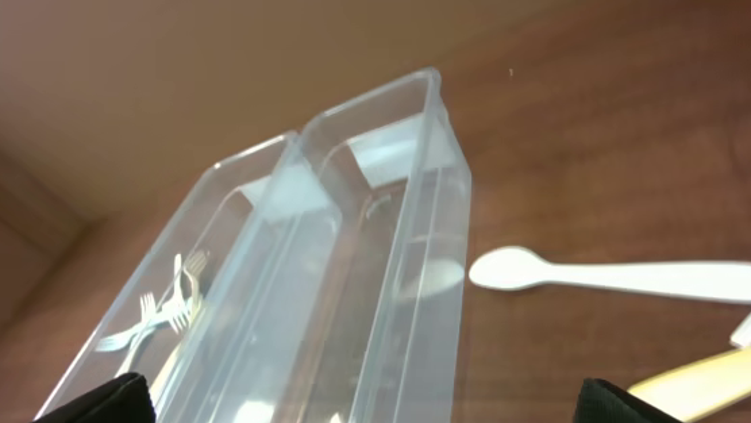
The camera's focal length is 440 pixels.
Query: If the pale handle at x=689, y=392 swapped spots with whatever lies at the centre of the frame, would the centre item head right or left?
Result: right
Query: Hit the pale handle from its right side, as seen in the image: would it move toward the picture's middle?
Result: yes
